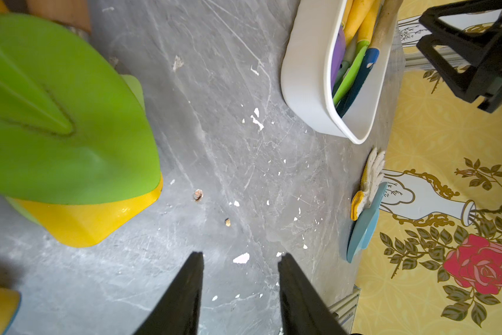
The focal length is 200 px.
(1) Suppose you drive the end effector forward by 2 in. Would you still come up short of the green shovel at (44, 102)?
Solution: nope
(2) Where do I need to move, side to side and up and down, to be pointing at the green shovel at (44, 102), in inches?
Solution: left: 3.2 in / up: 2.7 in
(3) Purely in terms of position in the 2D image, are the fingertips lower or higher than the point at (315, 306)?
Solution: higher
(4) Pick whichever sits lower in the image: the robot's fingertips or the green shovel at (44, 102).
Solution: the robot's fingertips
